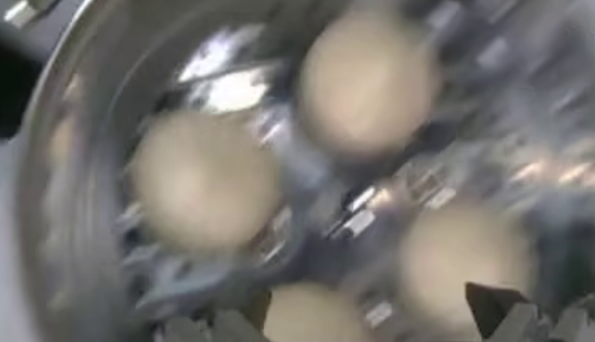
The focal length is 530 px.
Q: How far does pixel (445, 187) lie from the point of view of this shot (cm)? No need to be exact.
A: 32 cm
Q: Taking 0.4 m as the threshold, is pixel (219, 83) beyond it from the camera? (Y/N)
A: N
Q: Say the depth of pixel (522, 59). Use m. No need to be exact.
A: 0.31 m
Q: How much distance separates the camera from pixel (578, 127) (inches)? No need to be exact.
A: 12 in
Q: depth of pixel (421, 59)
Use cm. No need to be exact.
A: 29 cm
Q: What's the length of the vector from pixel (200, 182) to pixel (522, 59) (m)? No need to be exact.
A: 0.20 m
